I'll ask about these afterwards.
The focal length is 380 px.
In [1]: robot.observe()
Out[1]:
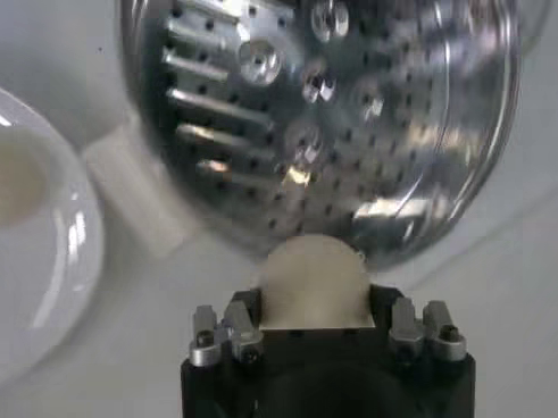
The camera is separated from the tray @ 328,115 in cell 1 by 32.7 cm.
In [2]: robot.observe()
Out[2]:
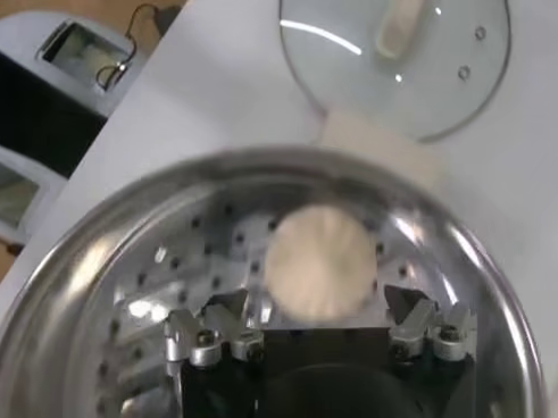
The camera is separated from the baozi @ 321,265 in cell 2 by 24.1 cm.
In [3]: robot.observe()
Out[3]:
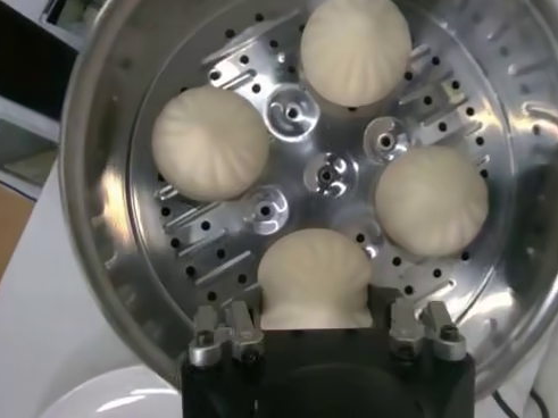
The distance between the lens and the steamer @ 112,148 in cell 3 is 24.3 cm.
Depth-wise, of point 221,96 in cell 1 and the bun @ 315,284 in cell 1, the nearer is the bun @ 315,284 in cell 1.
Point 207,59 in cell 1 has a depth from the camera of 29.1 cm.
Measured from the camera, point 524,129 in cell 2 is 44.2 cm away.
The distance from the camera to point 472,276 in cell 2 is 21.1 cm.
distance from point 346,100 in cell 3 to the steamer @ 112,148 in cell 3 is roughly 15.5 cm
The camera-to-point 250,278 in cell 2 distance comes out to 27.8 cm.
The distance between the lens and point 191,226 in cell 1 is 25.3 cm.
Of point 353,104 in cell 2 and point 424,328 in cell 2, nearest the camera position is point 424,328 in cell 2.
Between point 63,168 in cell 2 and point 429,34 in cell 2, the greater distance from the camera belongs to point 63,168 in cell 2.
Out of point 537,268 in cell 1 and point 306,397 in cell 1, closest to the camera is point 306,397 in cell 1.
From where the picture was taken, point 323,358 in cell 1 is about 15.0 cm away.
